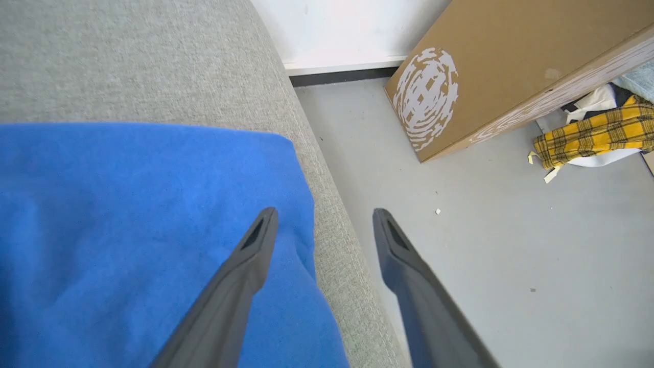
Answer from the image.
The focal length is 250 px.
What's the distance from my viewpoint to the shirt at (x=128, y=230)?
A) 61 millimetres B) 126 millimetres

B

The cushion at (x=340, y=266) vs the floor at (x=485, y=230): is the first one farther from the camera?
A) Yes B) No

B

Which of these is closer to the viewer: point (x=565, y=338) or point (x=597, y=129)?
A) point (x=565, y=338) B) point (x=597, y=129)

A

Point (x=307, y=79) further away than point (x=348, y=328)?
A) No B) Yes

B

